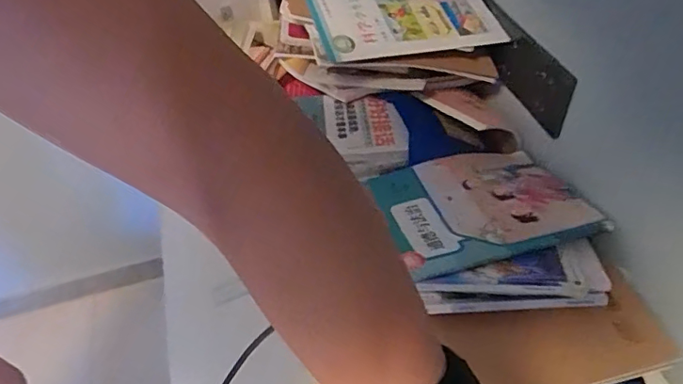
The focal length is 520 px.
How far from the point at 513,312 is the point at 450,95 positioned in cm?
33.9

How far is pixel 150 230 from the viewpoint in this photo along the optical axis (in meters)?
1.50

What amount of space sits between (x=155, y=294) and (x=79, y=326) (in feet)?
0.73

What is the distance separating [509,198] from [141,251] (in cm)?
119.2

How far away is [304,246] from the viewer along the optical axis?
23.1cm

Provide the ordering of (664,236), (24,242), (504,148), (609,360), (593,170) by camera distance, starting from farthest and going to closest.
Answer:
(24,242) → (504,148) → (593,170) → (664,236) → (609,360)

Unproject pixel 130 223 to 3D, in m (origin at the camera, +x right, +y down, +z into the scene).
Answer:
(-0.599, 0.089, 1.487)

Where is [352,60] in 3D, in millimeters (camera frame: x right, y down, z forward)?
(13, -159, 637)

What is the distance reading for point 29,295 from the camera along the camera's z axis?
1.47m

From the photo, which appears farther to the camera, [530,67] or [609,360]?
[530,67]

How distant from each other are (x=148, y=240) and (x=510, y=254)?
1200mm

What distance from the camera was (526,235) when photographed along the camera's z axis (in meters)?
0.59

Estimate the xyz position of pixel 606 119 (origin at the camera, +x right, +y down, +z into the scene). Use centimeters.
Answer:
(32.1, -8.8, 63.5)

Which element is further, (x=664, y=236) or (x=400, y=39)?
(x=400, y=39)

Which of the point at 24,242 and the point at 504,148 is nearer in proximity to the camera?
the point at 504,148

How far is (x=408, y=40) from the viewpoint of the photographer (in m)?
0.67

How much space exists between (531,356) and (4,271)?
144.6 cm

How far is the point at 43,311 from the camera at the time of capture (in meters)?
1.48

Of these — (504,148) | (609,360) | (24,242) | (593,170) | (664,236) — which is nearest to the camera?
(609,360)

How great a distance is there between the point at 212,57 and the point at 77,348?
1.53 m

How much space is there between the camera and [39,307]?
4.868 feet

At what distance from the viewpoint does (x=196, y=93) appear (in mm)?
211

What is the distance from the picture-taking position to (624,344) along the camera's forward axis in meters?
0.55
